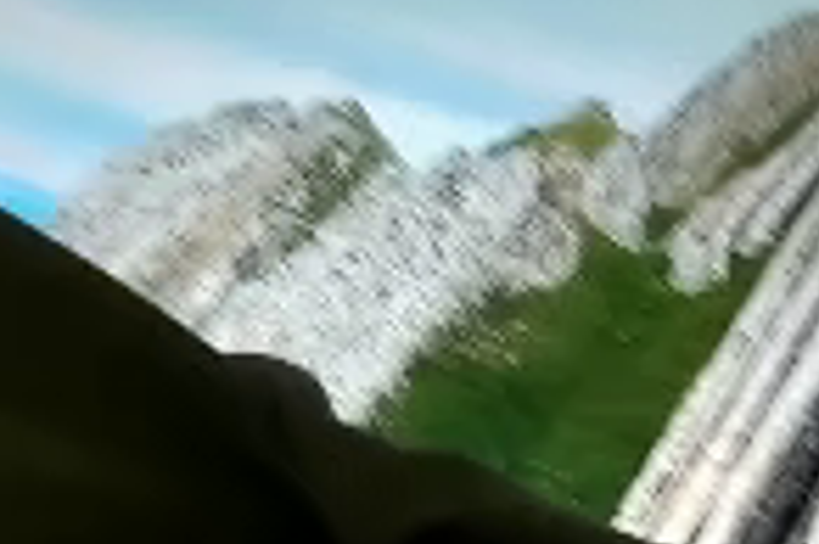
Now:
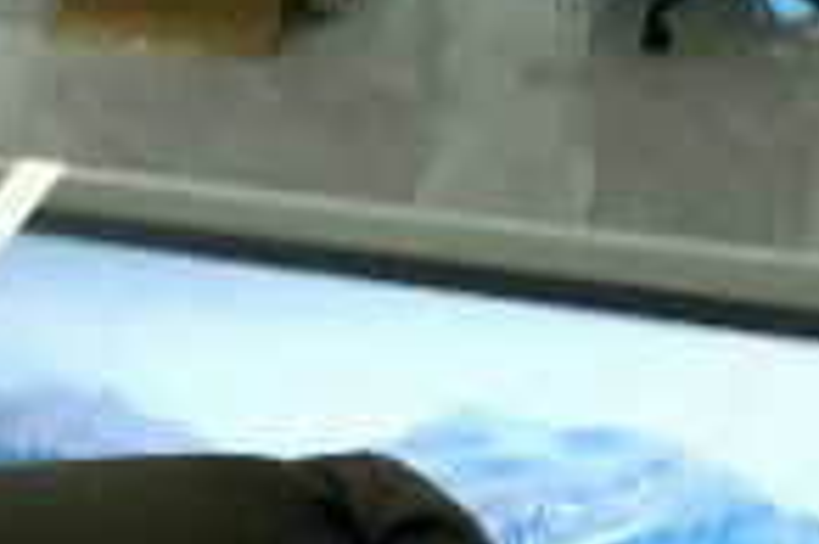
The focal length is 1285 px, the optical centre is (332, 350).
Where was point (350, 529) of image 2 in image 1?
on the gripper
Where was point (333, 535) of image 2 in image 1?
on the gripper
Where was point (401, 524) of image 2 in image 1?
on the gripper
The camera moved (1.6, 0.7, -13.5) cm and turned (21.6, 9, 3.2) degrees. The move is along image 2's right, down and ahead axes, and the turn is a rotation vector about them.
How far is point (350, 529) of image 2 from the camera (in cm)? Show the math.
In image 1: it moves with the camera, so can't triangulate
Depth ≈ 15.5 cm
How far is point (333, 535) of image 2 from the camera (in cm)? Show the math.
In image 1: it moves with the camera, so can't triangulate
Depth ≈ 15.2 cm
